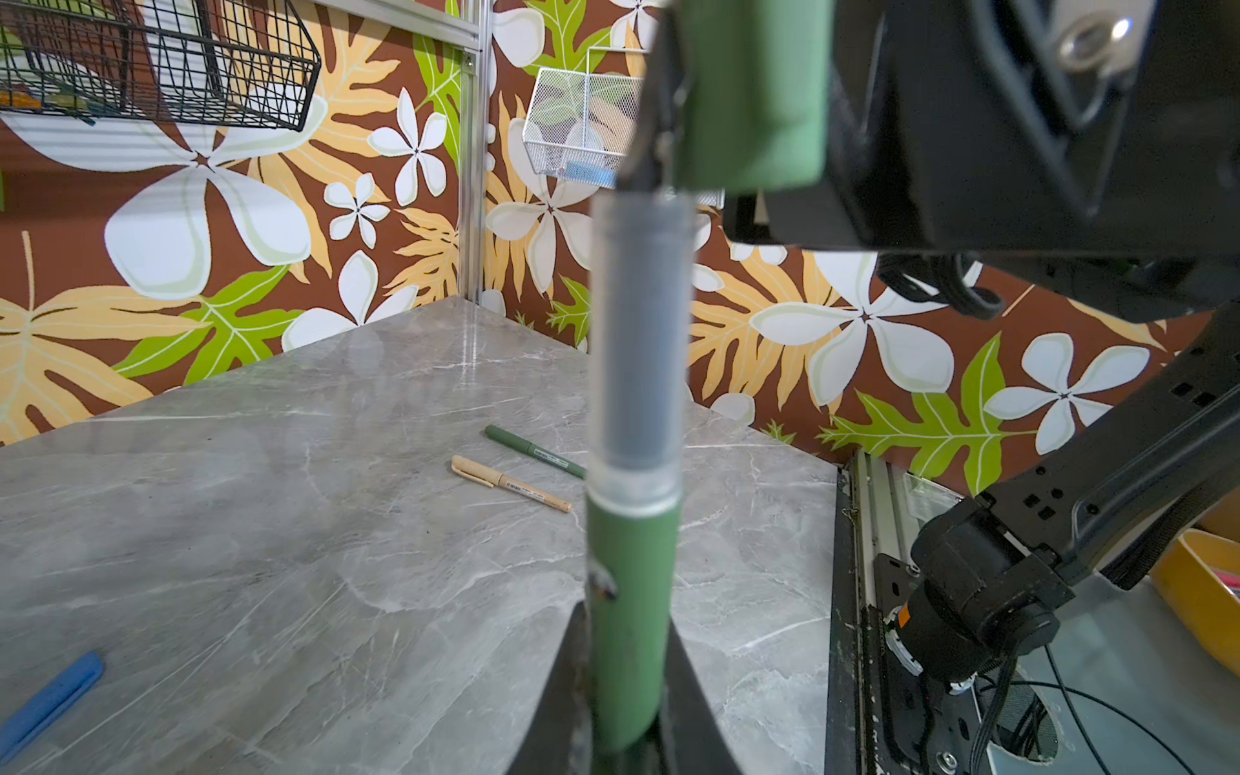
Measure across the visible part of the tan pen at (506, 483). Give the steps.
Actual size ≈ 13.5 cm
Edge pixels: (452, 462), (571, 508)
Apparent size = √((571 - 452)² + (508 - 462)²) = 128 px
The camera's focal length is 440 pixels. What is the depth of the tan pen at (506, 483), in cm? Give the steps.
Depth = focal length · actual size / apparent size = 440 · 13.5 / 128 = 46.4 cm
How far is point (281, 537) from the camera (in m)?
0.364
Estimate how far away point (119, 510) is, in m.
0.355
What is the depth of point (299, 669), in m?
0.292
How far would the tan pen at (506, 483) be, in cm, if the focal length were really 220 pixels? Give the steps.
Depth = focal length · actual size / apparent size = 220 · 13.5 / 128 = 23.2 cm
